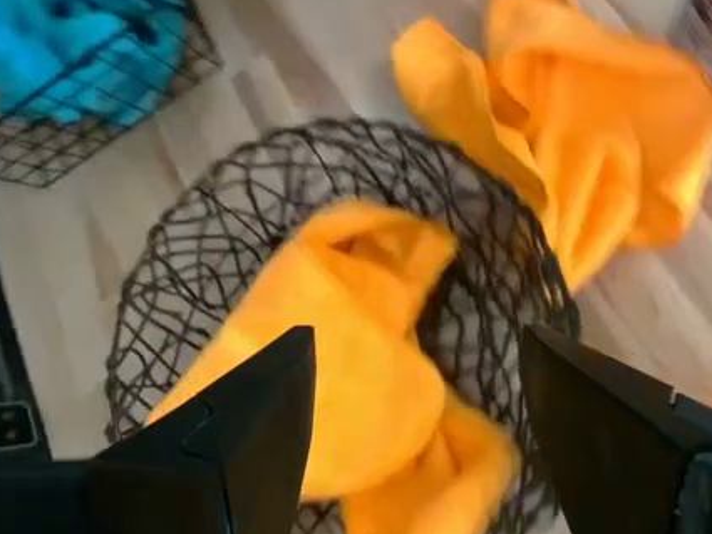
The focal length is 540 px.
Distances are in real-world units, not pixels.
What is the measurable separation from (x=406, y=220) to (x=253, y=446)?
34.2 cm

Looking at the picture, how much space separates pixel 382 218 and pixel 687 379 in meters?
0.243

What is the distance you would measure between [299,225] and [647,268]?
279 millimetres

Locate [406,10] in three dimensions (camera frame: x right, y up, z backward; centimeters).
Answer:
(4.7, 23.8, -49.9)

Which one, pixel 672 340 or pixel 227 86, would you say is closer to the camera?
pixel 672 340

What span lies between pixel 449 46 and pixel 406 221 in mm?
161

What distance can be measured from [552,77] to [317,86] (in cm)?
21.6

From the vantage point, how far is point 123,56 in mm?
503

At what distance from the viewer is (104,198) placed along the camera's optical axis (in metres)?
0.566

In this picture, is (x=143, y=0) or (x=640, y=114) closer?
(x=640, y=114)

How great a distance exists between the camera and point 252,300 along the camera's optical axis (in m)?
0.379

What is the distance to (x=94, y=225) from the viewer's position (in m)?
0.562

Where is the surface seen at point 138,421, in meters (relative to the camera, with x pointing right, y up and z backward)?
(-0.196, -0.139, -0.497)

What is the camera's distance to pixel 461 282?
0.427 m

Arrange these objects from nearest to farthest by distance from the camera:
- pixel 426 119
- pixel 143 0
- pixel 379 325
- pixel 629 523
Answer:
pixel 629 523 → pixel 379 325 → pixel 426 119 → pixel 143 0

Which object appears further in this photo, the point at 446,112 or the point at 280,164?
the point at 280,164

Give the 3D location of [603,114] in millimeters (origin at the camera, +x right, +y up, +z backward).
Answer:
(183, 113, -394)

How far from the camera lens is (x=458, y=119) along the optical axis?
417 millimetres

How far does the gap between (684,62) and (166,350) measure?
0.477 m

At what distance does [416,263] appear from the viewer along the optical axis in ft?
1.307

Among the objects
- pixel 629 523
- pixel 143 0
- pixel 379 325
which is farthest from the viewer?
pixel 143 0

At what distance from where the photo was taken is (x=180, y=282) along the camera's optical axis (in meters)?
0.506

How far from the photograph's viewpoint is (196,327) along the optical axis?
491mm
